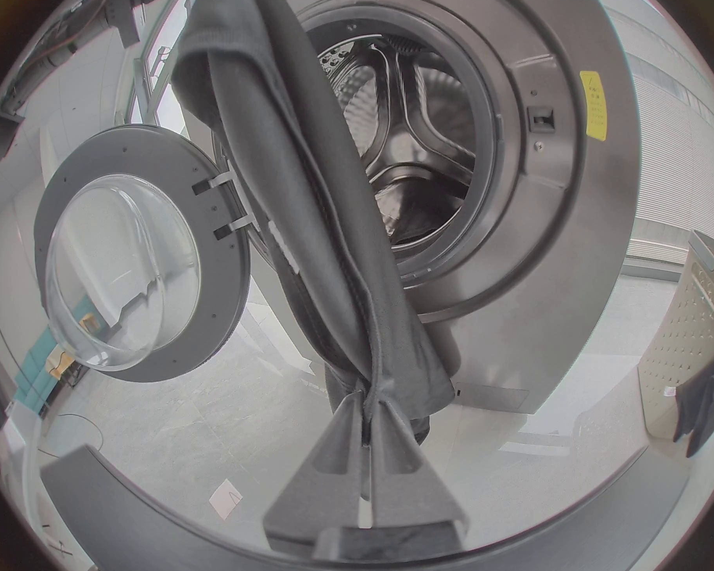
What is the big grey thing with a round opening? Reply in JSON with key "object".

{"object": "washing machine"}

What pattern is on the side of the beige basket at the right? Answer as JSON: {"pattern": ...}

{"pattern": "small holes or dots"}

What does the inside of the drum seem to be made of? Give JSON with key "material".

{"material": "metal"}

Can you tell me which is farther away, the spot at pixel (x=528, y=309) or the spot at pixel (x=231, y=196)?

The spot at pixel (x=231, y=196)

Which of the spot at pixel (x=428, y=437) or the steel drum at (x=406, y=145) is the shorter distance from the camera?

The spot at pixel (x=428, y=437)

